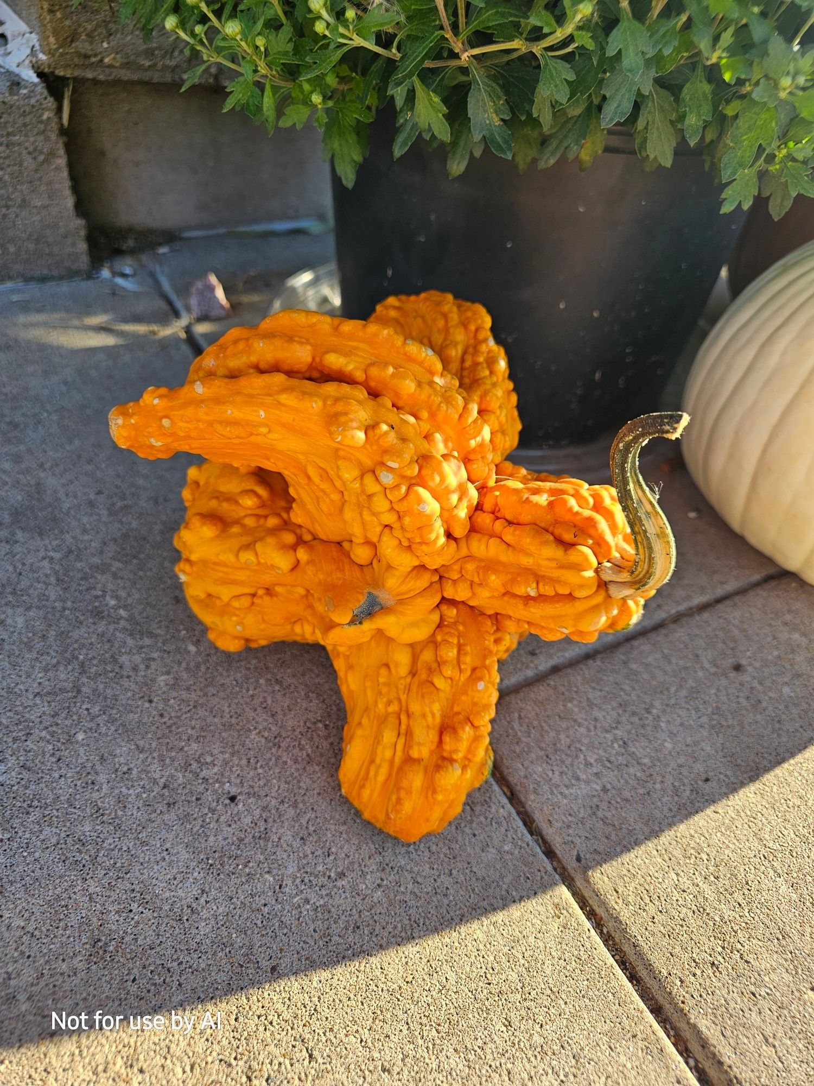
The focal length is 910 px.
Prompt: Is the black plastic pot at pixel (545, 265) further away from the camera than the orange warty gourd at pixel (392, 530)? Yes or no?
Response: yes

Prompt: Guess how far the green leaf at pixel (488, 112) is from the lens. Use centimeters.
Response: 41.4 centimeters

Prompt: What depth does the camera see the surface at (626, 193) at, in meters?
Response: 0.524 meters

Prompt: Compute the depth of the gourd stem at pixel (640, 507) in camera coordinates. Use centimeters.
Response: 35.5 centimeters

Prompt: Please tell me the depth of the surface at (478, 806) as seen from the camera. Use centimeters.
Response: 45.1 centimeters

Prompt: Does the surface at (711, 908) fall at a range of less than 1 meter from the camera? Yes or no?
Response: yes

